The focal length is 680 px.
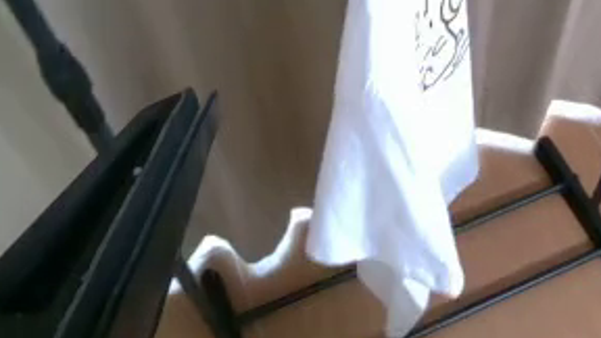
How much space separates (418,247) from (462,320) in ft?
2.607

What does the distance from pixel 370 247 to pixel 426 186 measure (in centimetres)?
11.1

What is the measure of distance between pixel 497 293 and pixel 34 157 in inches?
33.03

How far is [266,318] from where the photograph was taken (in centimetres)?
135.8

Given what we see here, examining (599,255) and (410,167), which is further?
(599,255)

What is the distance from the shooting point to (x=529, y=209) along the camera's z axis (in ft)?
4.576

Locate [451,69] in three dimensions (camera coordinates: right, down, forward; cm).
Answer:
(18.9, -12.5, 83.3)

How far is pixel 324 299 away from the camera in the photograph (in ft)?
4.463

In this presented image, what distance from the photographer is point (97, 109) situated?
63.9 centimetres

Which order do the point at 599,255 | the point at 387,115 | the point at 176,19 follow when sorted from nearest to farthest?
1. the point at 387,115
2. the point at 176,19
3. the point at 599,255

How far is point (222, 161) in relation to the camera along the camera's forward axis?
3.609ft

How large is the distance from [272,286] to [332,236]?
2.678 feet

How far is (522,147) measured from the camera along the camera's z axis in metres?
1.467

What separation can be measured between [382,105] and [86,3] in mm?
491

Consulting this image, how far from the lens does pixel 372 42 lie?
41.0 centimetres

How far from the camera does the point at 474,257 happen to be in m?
1.354

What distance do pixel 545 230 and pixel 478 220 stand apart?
139mm

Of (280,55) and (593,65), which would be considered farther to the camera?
(593,65)

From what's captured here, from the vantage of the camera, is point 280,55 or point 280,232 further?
point 280,232

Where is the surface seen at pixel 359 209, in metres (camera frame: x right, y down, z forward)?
(0.049, 0.032, 0.555)

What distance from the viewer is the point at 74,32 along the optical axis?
0.833 m

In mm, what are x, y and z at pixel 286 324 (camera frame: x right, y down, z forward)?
(-21, 296, 1343)

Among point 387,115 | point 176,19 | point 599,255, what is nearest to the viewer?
point 387,115
